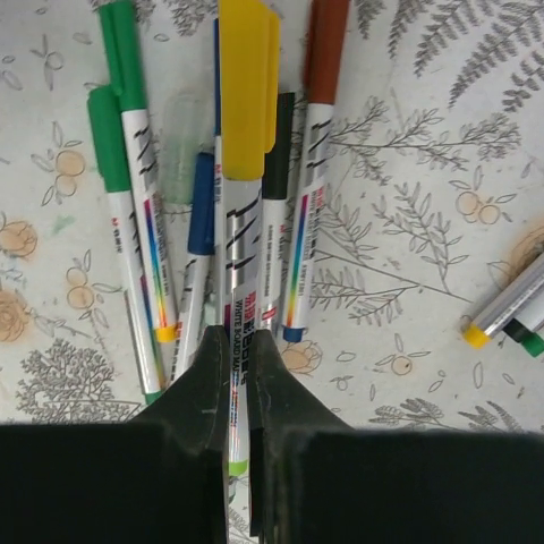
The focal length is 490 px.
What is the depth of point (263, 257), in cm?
20.5
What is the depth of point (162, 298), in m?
0.21
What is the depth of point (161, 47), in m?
0.20
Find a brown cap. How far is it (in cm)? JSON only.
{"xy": [329, 33], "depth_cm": 18.1}
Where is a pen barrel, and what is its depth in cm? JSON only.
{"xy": [138, 136], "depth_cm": 19.8}
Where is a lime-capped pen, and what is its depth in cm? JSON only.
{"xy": [101, 101], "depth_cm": 19.4}
